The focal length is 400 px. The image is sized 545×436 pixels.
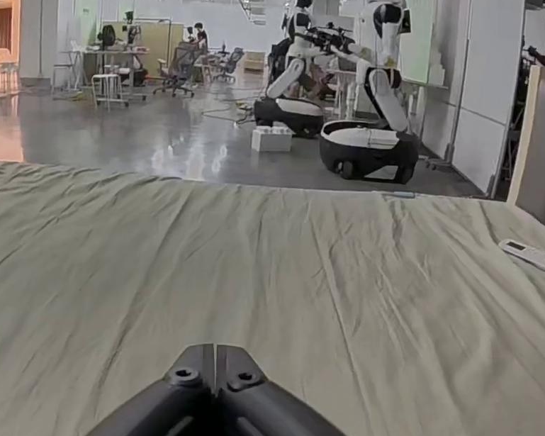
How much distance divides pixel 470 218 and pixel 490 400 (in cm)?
58.5

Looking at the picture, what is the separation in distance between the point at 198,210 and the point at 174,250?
0.18 meters

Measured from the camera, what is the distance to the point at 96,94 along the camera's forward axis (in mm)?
5016

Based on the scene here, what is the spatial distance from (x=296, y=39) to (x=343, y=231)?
3.33m

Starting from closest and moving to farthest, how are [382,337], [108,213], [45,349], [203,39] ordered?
[45,349] → [382,337] → [108,213] → [203,39]

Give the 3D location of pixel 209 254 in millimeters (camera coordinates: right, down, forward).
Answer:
(-97, 57, 621)

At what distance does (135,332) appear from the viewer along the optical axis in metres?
0.43

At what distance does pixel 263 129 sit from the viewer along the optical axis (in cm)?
341.6

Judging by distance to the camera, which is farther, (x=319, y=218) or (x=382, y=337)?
(x=319, y=218)

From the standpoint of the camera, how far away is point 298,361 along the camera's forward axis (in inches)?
16.67

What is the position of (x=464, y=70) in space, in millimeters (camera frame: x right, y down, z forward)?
(1679, -1206, 3068)

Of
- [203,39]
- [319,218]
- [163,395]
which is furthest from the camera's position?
[203,39]

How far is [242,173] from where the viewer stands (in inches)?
111.67

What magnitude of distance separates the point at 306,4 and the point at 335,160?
1.92 meters

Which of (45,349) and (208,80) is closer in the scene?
(45,349)

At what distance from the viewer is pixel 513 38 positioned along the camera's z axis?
218.1 cm

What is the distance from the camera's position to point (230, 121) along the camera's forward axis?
4.67 m

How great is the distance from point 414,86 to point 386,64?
1307 mm

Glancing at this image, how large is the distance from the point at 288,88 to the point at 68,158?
226.6 centimetres

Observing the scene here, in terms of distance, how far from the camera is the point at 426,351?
0.45 metres

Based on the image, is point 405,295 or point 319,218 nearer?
point 405,295

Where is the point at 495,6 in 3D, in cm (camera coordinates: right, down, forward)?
(168.4, -147.6, 240.4)

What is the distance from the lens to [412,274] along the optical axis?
627 mm
